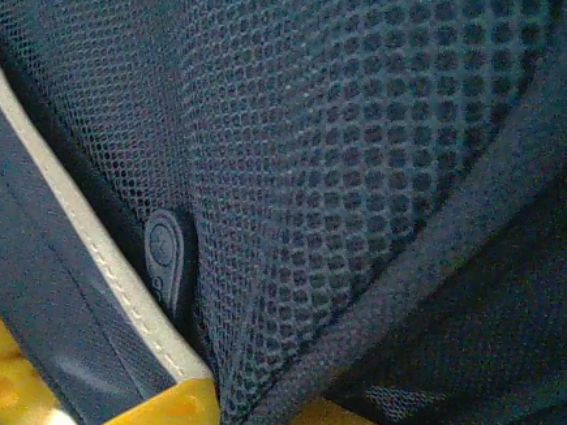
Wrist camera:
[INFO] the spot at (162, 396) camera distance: 3.1 inches
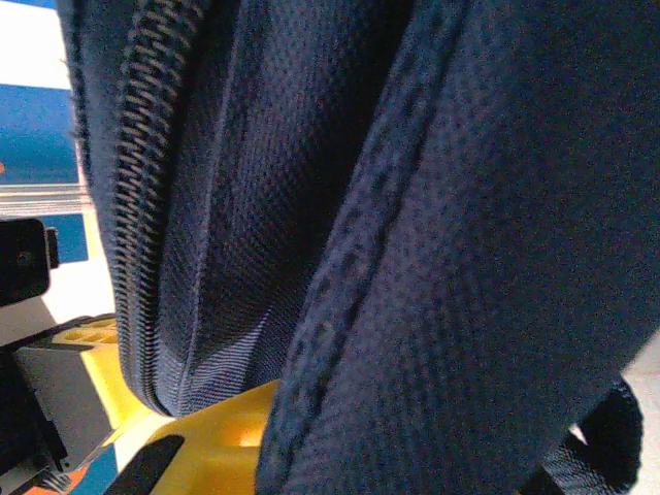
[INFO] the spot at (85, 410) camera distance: 6.8 inches
